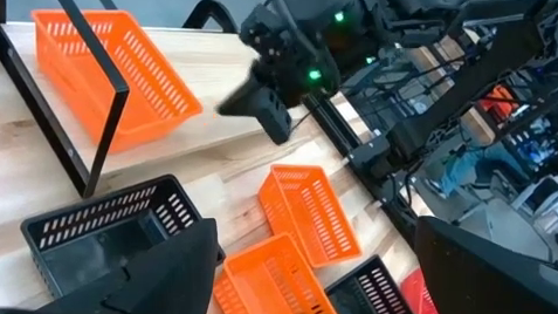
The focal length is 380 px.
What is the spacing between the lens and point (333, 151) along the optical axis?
2.563 ft

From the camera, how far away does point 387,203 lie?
765 millimetres

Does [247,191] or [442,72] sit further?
[442,72]

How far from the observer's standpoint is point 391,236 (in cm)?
73.7

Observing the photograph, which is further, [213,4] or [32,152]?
[213,4]

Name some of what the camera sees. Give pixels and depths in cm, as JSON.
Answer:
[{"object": "orange basket", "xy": [142, 93], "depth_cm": 45.7}]

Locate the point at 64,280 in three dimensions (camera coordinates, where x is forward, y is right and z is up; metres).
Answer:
(0.339, -0.194, -0.112)

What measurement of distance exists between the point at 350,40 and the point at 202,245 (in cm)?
31.8

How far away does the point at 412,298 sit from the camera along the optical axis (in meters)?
0.61

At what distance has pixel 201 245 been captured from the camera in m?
0.09

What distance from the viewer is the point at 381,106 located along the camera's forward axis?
2944 mm

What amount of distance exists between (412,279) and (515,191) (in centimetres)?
295.7

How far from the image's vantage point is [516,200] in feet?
9.88

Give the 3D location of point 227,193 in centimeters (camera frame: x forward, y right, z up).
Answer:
(52.7, -7.1, -5.2)

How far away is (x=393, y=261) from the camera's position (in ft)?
2.27

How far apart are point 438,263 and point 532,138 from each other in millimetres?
2817

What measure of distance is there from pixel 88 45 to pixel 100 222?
0.18 meters

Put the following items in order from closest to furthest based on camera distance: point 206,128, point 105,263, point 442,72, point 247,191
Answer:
1. point 105,263
2. point 206,128
3. point 247,191
4. point 442,72
